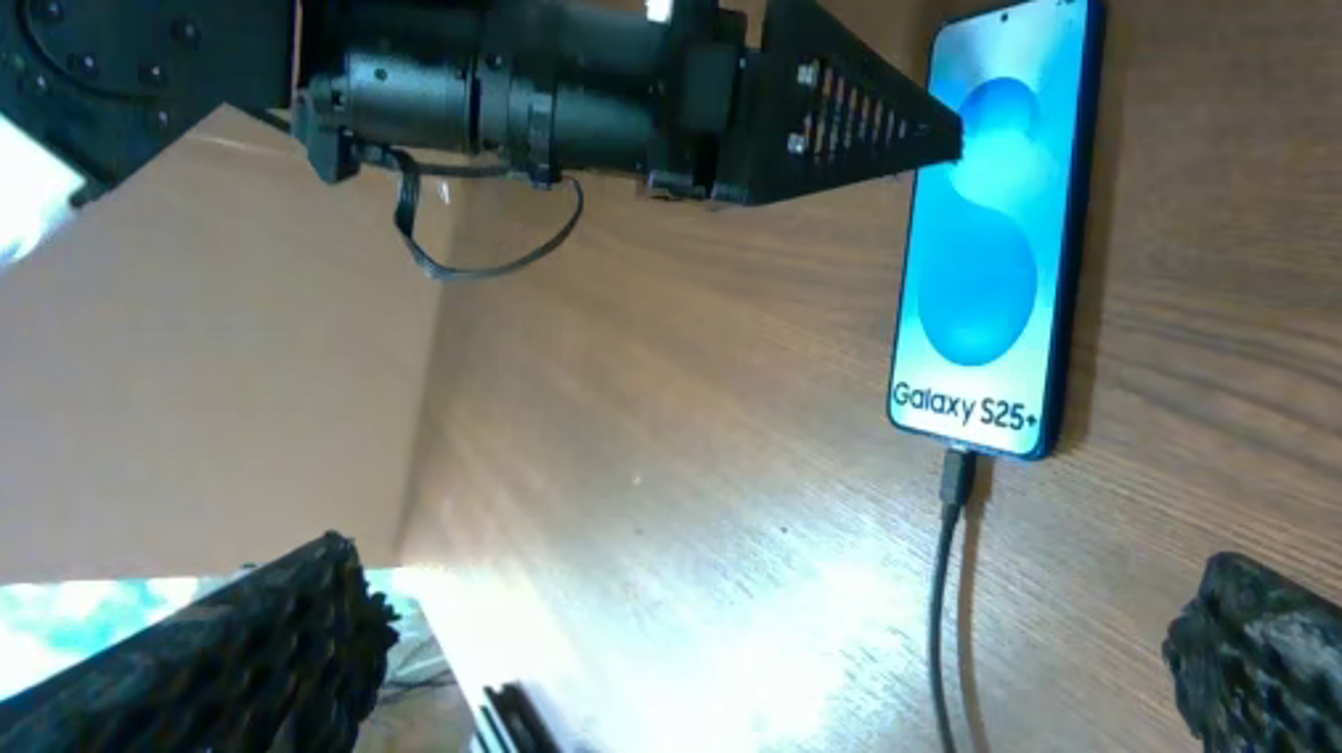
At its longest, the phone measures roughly 158 mm.
